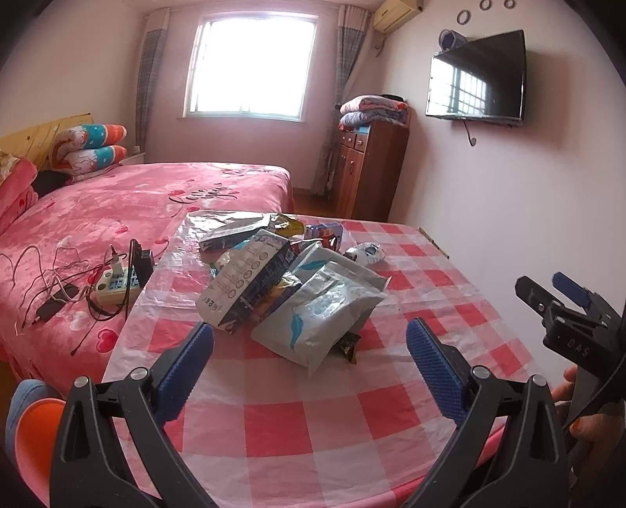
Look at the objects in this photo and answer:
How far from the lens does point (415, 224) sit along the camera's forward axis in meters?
1.43

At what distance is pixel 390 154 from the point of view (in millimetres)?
1574

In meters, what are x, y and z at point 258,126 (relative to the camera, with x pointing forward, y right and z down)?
(2.374, -0.580, -1.447)

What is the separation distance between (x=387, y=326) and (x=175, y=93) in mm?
3141

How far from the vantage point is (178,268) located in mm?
351

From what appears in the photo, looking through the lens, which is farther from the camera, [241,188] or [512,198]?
[241,188]

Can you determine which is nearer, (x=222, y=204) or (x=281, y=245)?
(x=281, y=245)

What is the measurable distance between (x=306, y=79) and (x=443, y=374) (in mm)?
2837

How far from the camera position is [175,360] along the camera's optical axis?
7.4 centimetres

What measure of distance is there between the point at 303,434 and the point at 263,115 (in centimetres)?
282.0

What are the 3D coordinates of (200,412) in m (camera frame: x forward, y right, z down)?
(0.170, -0.101, 0.145)

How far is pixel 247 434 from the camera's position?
6.40 inches

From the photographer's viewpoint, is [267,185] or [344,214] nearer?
[267,185]

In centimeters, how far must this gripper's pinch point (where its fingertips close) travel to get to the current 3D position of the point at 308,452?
13.7

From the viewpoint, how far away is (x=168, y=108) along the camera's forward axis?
2.10m

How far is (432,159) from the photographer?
122.2cm

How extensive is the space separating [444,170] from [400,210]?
54.0cm

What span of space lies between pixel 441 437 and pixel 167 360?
0.26m

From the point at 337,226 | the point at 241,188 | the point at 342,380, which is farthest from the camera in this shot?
the point at 241,188

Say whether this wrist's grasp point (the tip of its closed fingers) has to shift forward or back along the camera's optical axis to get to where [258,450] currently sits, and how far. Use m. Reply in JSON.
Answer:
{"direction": "forward", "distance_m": 0.019}

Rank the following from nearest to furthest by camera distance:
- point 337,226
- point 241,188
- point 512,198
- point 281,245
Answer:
1. point 281,245
2. point 337,226
3. point 512,198
4. point 241,188

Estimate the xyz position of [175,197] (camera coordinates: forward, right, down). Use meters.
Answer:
(0.881, -0.569, -0.244)

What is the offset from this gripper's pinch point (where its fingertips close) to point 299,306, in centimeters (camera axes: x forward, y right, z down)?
(14.6, -1.2, 2.5)

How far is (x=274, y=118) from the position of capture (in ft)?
7.69

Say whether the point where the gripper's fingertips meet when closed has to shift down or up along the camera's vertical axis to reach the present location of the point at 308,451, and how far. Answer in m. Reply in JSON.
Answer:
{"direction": "down", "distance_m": 0.134}

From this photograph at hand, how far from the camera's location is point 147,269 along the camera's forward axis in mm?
377

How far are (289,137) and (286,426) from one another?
273.6 cm
